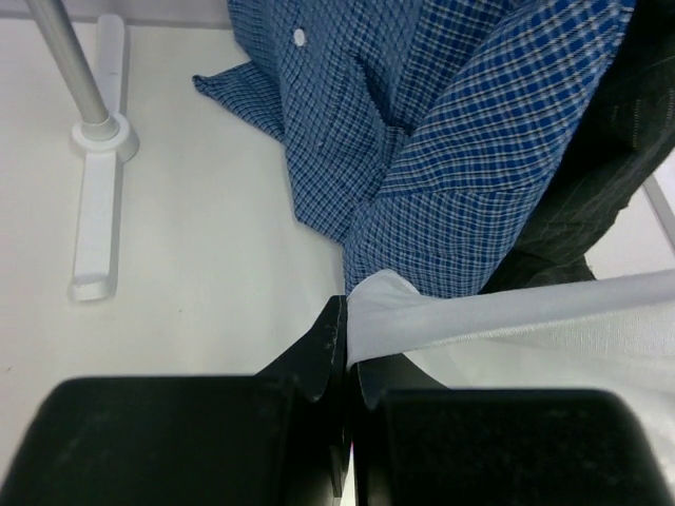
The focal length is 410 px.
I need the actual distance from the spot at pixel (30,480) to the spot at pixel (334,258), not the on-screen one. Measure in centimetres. It's about 39.4 centimetres.
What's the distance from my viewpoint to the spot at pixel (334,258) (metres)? I'd say 0.424 metres.
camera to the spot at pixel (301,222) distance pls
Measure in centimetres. Estimated at 43.7 centimetres.
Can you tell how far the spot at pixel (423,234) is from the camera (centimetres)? Roughly 26.4 centimetres from the viewpoint.
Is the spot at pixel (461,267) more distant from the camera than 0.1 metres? Yep
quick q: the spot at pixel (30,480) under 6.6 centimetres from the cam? Yep
